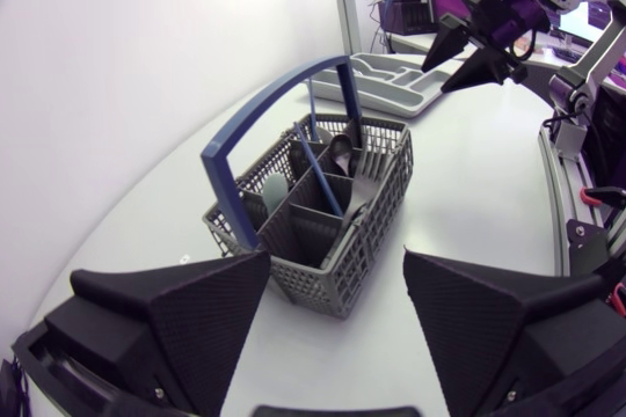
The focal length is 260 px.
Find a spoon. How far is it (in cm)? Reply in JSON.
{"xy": [340, 146], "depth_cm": 29.4}
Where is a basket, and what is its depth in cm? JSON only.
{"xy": [332, 282], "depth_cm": 19.3}
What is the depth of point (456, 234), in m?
0.319
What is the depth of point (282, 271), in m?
0.211
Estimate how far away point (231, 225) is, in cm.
18.9
